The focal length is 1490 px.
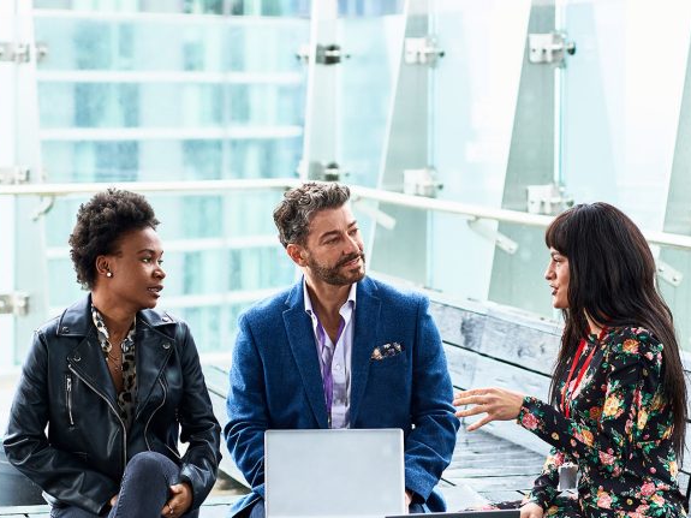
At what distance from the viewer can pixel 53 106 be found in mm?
7079

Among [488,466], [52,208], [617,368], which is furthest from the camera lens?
[52,208]

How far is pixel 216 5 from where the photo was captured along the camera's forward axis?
743cm

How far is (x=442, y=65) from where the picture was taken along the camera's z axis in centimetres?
619

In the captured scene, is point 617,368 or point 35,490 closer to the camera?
point 617,368

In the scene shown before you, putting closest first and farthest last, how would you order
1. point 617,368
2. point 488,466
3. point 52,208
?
point 617,368, point 488,466, point 52,208

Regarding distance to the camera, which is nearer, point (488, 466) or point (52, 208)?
point (488, 466)

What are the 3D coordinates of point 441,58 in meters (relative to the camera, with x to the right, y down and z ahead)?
(0.40, -0.84, 6.21)

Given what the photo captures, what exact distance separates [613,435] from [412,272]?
3542 millimetres

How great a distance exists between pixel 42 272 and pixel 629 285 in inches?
174

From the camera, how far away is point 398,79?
6578 millimetres

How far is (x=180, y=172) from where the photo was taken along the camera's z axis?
24.3ft

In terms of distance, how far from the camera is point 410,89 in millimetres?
6496

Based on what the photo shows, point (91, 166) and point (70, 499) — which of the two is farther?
point (91, 166)

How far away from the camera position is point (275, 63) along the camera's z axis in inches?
298

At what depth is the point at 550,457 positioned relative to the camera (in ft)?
10.2

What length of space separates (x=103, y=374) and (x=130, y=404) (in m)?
0.10

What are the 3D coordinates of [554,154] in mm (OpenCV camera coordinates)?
(740, -370, 5257)

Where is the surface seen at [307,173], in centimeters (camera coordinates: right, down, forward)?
(-19, -43, 753)

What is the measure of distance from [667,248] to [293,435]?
1983mm

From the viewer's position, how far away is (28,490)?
461cm

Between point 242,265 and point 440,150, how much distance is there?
1729 millimetres

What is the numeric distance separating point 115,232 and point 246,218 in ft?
13.9
